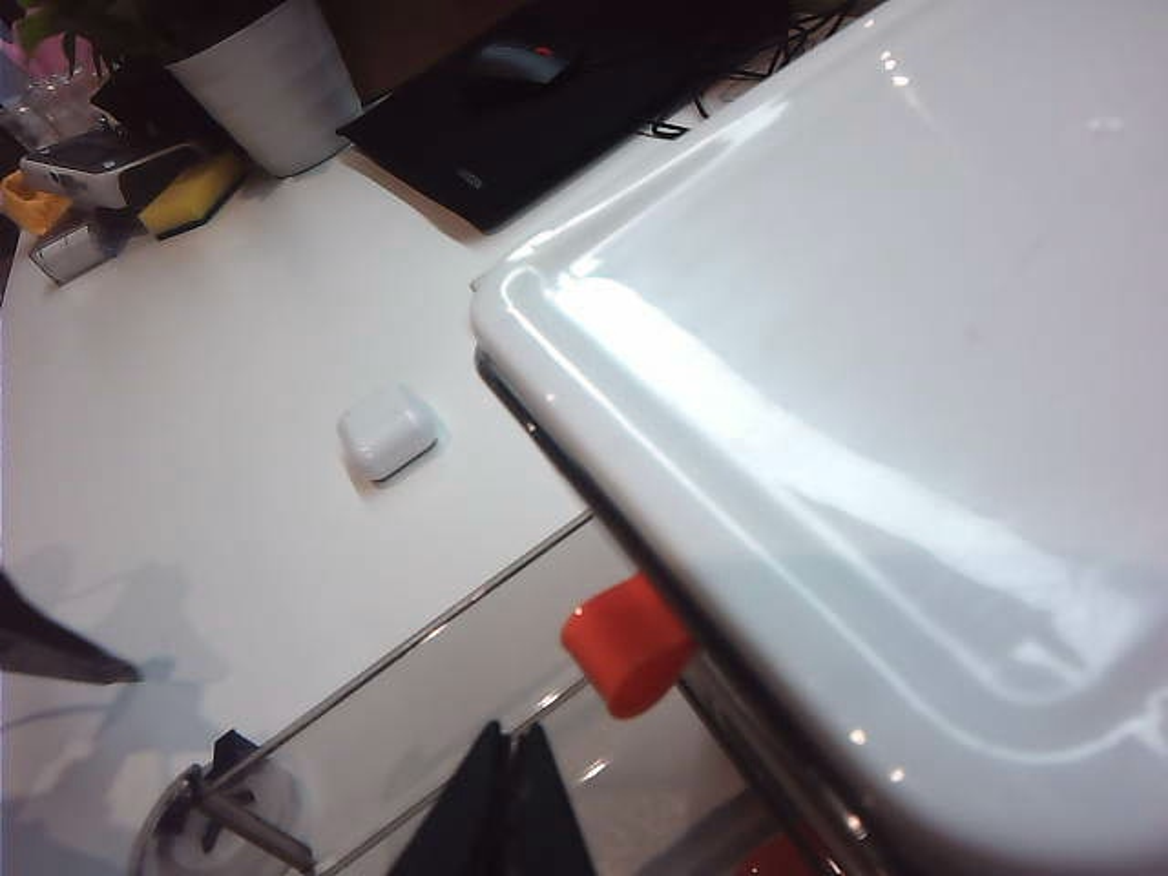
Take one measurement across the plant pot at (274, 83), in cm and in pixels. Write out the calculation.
Actual size ≈ 13.2 cm
Edge pixels: (223, 125), (339, 60)
Apparent size = √((339 - 223)² + (125 - 60)²) = 133 px
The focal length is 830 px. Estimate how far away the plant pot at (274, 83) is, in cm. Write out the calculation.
Depth = focal length × actual size / apparent size = 830 × 13.2 / 133 = 82.4 cm
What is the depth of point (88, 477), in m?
0.543
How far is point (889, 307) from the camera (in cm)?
10.3
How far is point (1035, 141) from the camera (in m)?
0.114
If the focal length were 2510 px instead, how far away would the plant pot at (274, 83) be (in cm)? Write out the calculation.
Depth = focal length × actual size / apparent size = 2510 × 13.2 / 133 = 249.1 cm
